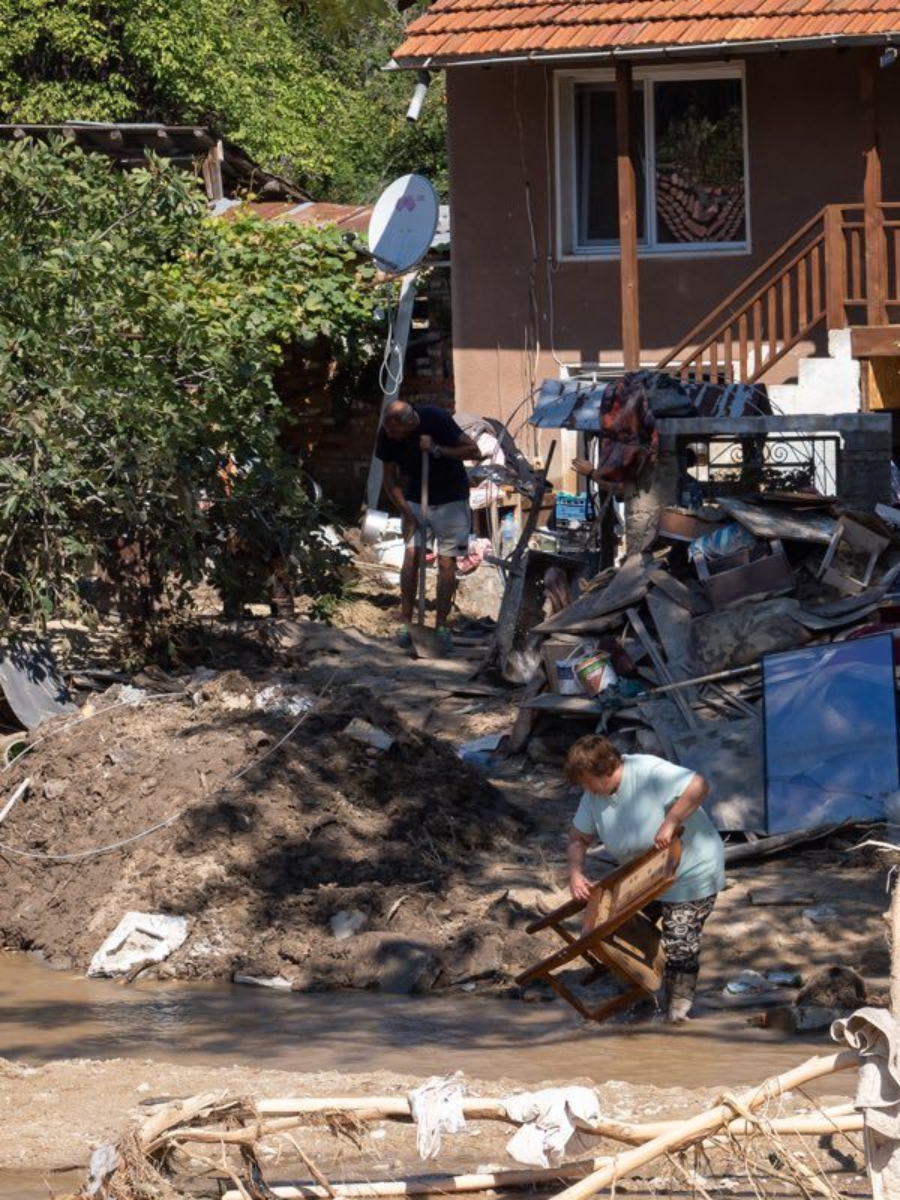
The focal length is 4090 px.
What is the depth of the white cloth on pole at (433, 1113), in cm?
1207.8
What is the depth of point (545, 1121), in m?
12.148
